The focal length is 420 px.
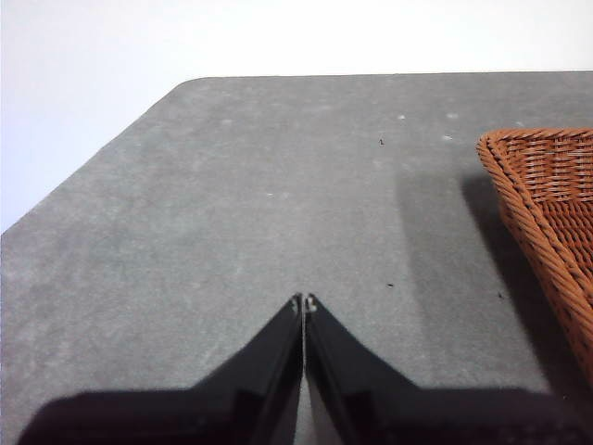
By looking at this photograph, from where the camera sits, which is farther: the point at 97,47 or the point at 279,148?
the point at 97,47

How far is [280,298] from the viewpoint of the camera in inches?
11.59

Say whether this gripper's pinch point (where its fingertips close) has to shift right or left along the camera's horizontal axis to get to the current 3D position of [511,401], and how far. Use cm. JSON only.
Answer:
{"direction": "right", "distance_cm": 2.7}

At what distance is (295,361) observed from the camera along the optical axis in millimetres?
109

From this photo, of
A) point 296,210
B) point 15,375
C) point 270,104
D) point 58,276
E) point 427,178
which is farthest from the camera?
point 270,104

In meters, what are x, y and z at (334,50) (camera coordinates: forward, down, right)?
(0.708, -0.289, 0.051)

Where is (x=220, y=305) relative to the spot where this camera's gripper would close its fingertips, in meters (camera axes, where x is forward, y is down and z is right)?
(0.159, 0.030, -0.058)

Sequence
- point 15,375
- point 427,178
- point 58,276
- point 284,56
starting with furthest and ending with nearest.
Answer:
1. point 284,56
2. point 427,178
3. point 58,276
4. point 15,375

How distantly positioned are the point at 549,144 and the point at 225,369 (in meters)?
0.361

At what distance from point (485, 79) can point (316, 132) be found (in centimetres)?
32.2

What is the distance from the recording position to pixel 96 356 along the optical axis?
0.859ft

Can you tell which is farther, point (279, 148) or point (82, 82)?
point (82, 82)

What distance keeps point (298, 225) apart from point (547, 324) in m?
0.196

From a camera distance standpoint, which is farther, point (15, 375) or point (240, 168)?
point (240, 168)

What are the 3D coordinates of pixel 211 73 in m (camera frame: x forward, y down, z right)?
(0.746, -0.264, -0.162)

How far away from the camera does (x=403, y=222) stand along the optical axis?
0.363 meters

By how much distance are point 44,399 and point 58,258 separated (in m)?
0.138

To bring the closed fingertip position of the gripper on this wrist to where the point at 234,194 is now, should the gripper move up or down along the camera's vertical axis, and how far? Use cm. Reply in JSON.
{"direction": "up", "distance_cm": 5.5}

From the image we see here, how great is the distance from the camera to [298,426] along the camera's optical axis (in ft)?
0.721

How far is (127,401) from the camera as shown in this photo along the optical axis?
55 mm

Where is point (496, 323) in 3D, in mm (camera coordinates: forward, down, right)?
(268, 63, 122)

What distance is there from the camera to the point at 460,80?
67.0cm

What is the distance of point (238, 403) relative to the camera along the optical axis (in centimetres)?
5.6

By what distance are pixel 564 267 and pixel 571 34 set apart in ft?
2.012

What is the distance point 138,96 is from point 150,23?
12.7 centimetres

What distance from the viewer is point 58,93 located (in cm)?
76.9

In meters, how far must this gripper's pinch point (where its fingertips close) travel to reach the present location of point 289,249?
0.207
